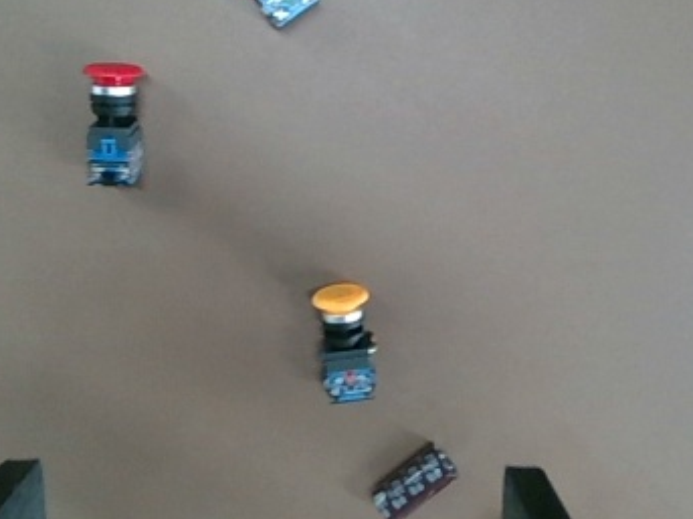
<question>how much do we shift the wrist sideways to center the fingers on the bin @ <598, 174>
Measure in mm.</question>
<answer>I can't spot any bin.</answer>
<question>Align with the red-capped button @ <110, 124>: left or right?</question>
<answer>It's left for the red-capped button @ <110, 124>.</answer>
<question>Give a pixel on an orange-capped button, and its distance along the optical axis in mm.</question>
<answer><346, 342>, 554 millimeters</answer>
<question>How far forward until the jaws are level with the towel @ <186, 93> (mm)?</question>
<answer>I can't see the towel here.</answer>
